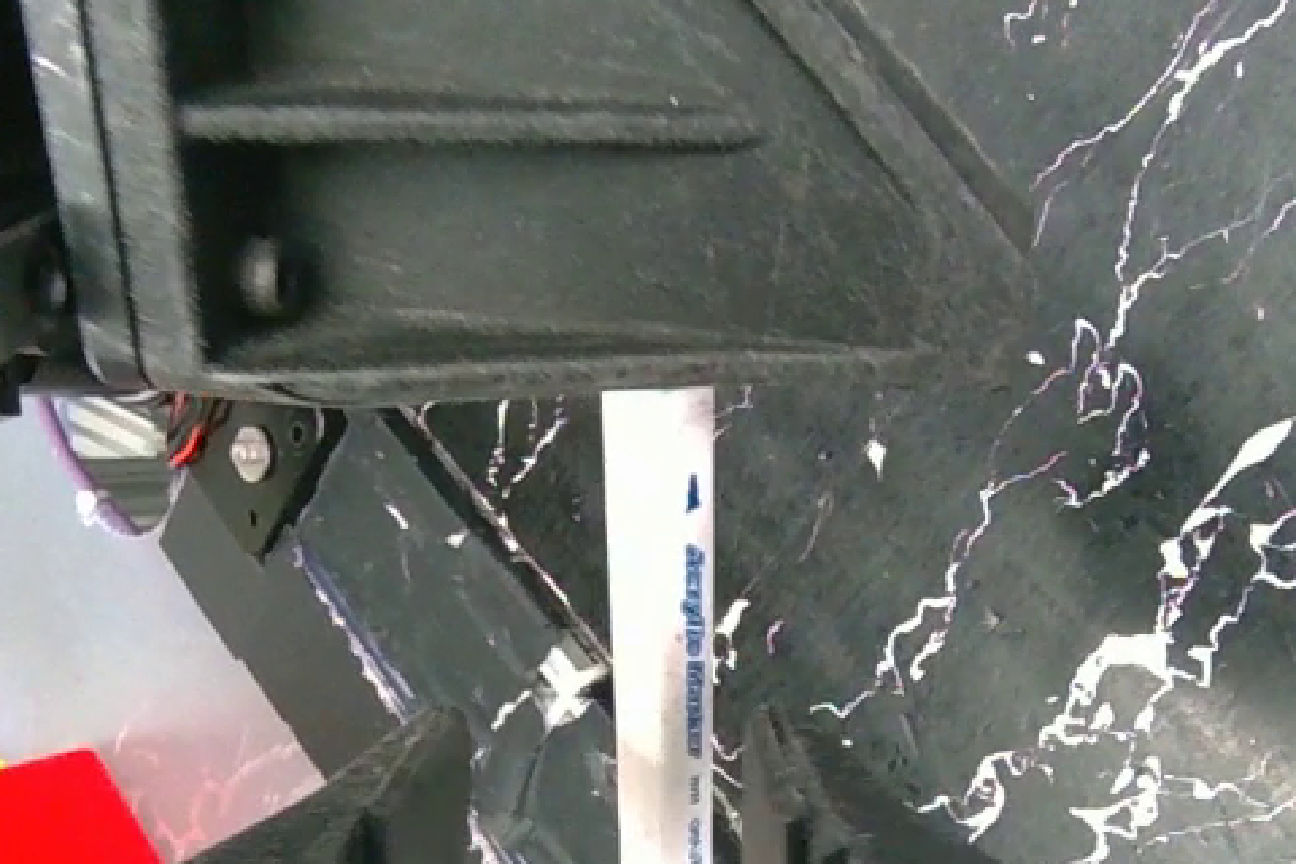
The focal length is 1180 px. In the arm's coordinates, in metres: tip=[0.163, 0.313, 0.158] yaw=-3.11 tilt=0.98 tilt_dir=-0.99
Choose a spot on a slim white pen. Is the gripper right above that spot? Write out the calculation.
Slim white pen: pixel (654, 419)
Where the gripper would land: (624, 722)
Error right in the image: about 0.015 m
Error up in the image: about 0.038 m
Image right, in the arm's axes = (cos(yaw), sin(yaw)) = (cos(-3.11), sin(-3.11)) = (-1.000, -0.032)
Image up, in the arm's axes = (-sin(yaw), cos(yaw)) = (0.032, -1.000)
Move = error right * image right + error up * image up = 0.015 * (-1.000, -0.032) + 0.038 * (0.032, -1.000) = (-0.014, -0.038) m
New position = tip + move = (0.163, 0.313) + (-0.014, -0.038) = (0.149, 0.275) m
Distance to move = sqrt((-0.014)^2 + (-0.038)^2) = 0.040 m
Lined up (within 0.02 m)? 0.040 >= 0.02, so no
